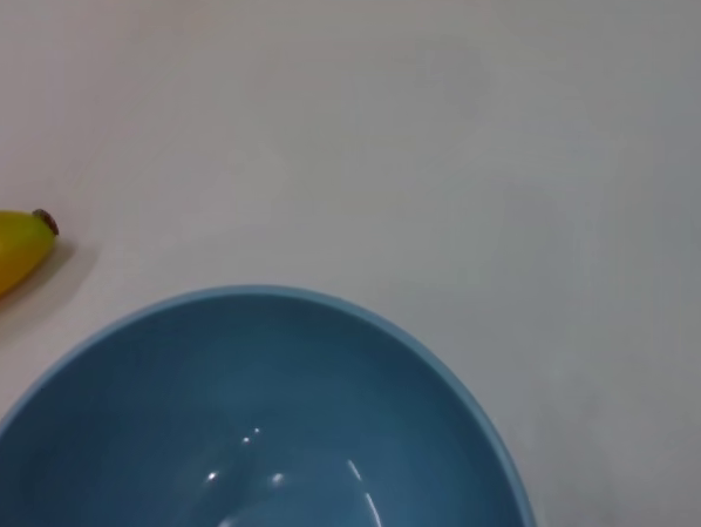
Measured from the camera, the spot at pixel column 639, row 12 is 30.2 centimetres away.
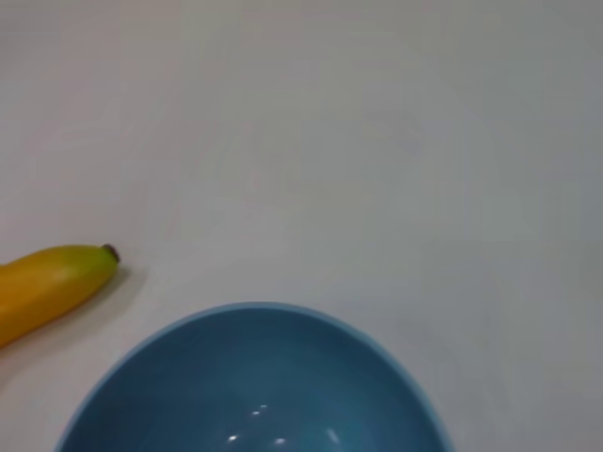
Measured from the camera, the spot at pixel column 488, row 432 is 24.4 centimetres away.
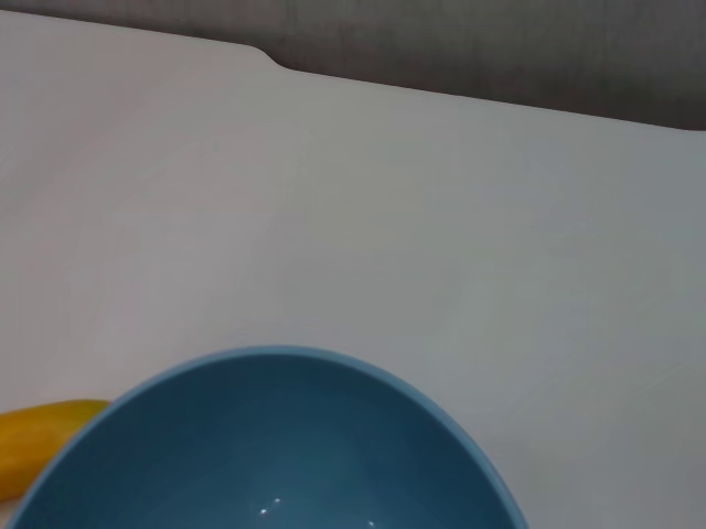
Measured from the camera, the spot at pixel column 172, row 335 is 37.5 centimetres away.
